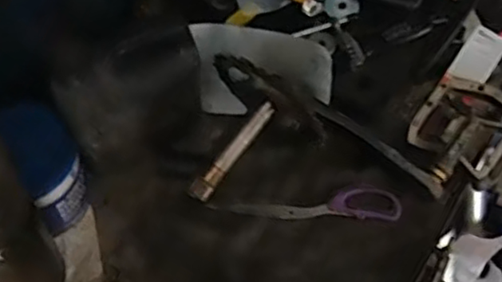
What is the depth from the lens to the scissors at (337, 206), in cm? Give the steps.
Edge pixels: (211, 203), (402, 206)
Physical size across the view ≈ 19.6 cm
Size in pixels = √((402 - 211)² + (206 - 203)²) = 191 px
Focal length ≈ 640 px
Depth = focal length × physical size / size in pixels = 640 × 19.6 / 191 = 65.7 cm
